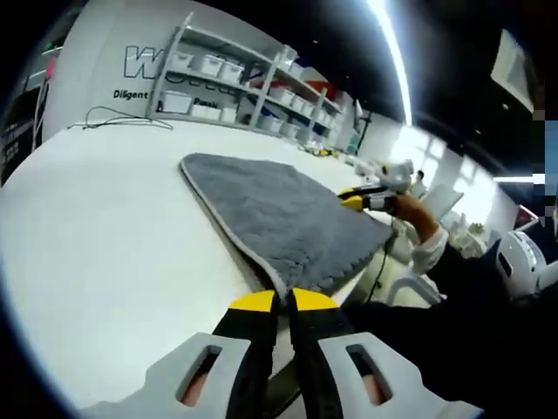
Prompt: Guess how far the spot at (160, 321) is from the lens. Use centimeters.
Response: 8.4 centimeters

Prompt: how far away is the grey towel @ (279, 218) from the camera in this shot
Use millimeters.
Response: 221 millimeters

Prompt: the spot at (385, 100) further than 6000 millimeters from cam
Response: no

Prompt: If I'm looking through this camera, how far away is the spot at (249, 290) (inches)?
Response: 5.5 inches

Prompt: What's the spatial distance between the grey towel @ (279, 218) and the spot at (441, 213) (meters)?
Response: 1.122 meters

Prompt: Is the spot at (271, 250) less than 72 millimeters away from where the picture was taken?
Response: no

